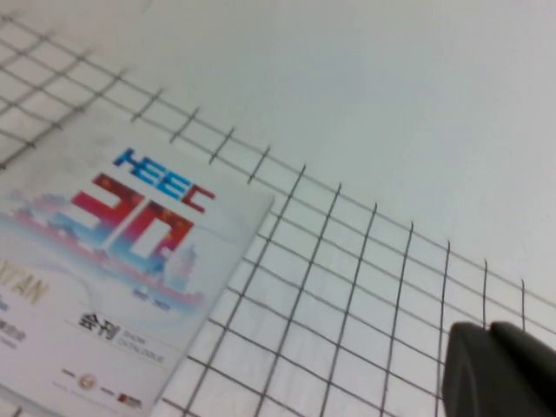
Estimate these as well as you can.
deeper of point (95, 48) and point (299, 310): point (95, 48)
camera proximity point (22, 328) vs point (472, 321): point (22, 328)
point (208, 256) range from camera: 47cm
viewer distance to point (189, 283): 44cm
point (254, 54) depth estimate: 55cm
